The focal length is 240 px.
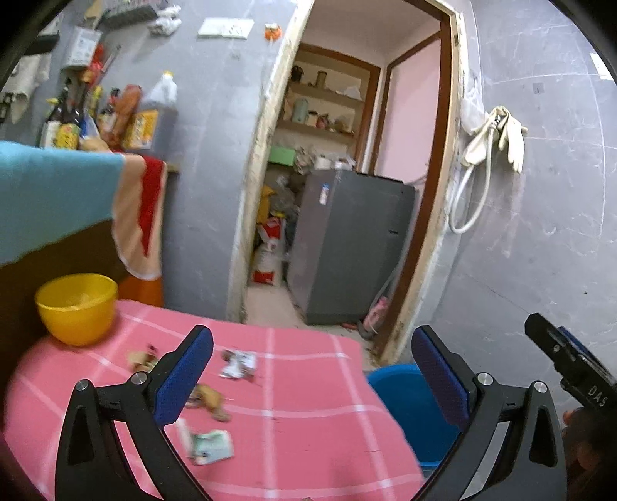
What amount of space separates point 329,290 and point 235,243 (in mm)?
657

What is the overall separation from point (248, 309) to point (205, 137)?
0.98 meters

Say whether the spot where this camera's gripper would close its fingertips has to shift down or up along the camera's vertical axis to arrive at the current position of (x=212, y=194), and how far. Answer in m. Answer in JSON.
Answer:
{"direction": "up", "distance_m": 0.220}

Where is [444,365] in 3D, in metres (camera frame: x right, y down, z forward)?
(0.051, 0.040, 0.073)

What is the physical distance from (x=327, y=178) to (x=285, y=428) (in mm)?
1095

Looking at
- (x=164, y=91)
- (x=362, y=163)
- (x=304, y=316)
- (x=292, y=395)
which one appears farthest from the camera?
(x=362, y=163)

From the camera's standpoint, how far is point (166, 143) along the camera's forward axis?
43.6 centimetres

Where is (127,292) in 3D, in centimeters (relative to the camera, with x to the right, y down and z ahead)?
(-39.7, 7.2, 39.9)

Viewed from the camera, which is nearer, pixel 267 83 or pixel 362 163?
pixel 267 83

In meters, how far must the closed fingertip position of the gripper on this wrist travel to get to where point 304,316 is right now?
1.17

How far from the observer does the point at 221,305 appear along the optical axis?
0.74m

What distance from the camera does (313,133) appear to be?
1.81 meters

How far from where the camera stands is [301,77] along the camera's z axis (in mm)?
1584

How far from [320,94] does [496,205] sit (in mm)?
1705

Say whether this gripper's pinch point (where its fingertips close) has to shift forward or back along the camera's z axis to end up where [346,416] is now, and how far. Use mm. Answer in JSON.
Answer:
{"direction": "forward", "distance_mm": 89}

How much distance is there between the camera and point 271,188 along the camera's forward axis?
159.8cm

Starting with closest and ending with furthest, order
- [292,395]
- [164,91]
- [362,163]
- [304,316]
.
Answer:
[292,395]
[164,91]
[304,316]
[362,163]

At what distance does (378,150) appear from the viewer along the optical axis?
1.70 meters

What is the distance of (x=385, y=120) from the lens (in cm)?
160.8

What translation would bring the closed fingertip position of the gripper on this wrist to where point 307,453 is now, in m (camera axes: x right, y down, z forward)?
(-0.002, 0.152, 0.041)

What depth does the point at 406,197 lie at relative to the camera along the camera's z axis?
1164 mm

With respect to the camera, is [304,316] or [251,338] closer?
[251,338]

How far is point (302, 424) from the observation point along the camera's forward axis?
0.681 ft

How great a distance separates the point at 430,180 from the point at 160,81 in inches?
39.42

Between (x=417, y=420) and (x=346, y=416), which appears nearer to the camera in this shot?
(x=346, y=416)

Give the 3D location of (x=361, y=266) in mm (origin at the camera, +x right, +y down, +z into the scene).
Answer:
(268, 37, 1218)

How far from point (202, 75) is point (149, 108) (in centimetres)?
23.2
